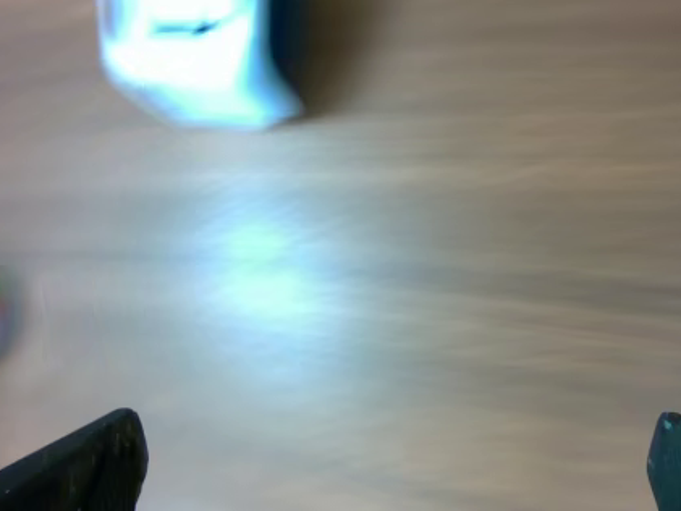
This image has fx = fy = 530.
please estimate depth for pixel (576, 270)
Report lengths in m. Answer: 0.234 metres from the camera.
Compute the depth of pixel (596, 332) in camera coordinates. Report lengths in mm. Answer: The camera is 227 millimetres from pixel (596, 332).
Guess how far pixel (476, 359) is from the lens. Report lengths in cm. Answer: Its depth is about 25.1 centimetres.
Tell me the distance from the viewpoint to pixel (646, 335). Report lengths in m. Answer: 0.217 metres, roughly.
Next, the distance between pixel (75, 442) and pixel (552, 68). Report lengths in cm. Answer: approx 25.4 centimetres
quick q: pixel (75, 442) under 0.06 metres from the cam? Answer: no
